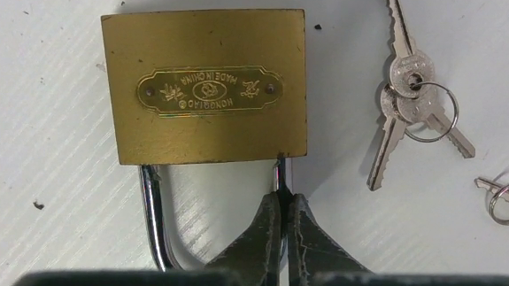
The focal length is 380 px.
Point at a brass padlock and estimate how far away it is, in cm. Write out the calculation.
Location: (206, 65)
Opposite edges: (109, 90), (305, 81)
Size in the image = sqrt((305 - 109)**2 + (90 - 81)**2) = 196 px
Real size ~ 6.3 cm
Depth = focal length * real size / size in the image = 380 * 6.3 / 196 = 12.2 cm
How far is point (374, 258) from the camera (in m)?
0.162
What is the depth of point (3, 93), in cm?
13.7
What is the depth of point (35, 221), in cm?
14.8
